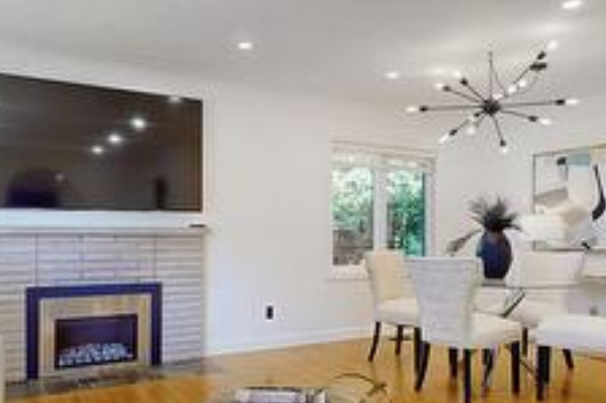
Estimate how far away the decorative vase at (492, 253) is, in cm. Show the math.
Edges: (494, 232), (494, 281)
Actual size: about 36.1 cm
Size in the image = 281 - 232 = 49 px
Focal length: about 540 px
Distance = focal length * actual size / size in the image = 540 * 36.1 / 49 = 397.8 cm
